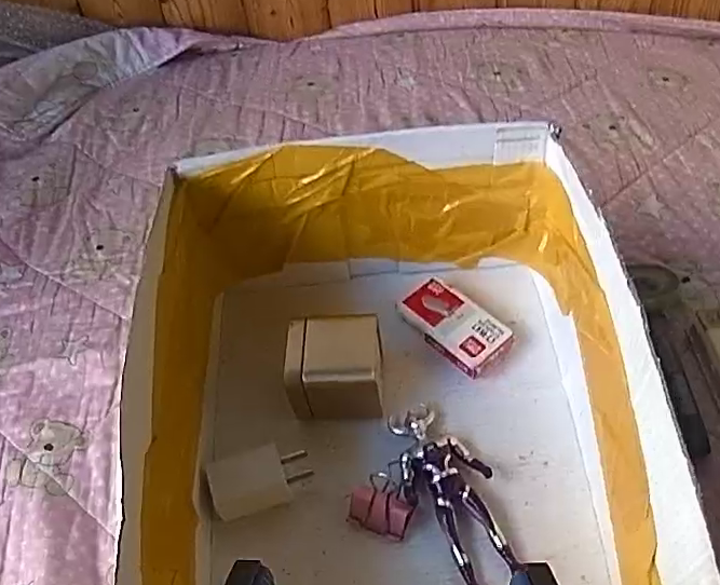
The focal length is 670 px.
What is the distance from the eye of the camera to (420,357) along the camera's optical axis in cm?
41.4

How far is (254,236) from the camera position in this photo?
0.422 m

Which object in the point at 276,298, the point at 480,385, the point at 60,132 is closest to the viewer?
the point at 480,385

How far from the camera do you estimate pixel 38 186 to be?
565mm

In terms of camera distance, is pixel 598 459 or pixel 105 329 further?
pixel 105 329

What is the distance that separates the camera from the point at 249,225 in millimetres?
413

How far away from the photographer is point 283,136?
1.898ft

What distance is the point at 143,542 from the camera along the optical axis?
0.854ft

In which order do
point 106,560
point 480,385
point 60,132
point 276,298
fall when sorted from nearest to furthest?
point 106,560
point 480,385
point 276,298
point 60,132

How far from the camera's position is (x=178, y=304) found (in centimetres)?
36.7

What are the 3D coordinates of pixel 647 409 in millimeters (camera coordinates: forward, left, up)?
(261, -123, -47)

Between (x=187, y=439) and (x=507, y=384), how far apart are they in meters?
0.192

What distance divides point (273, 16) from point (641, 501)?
0.629 m

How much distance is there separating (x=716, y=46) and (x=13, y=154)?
78.1 centimetres

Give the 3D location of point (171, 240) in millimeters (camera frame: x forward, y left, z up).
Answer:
(364, 106, 32)

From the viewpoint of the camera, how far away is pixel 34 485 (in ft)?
1.242

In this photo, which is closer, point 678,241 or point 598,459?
point 598,459

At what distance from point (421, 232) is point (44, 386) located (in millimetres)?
282

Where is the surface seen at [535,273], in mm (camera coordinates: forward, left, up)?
(443, -119, 15)

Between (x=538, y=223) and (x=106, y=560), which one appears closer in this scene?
(x=106, y=560)

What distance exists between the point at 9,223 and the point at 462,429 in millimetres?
434

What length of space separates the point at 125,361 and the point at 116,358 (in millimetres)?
171

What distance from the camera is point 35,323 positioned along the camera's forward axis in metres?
0.474
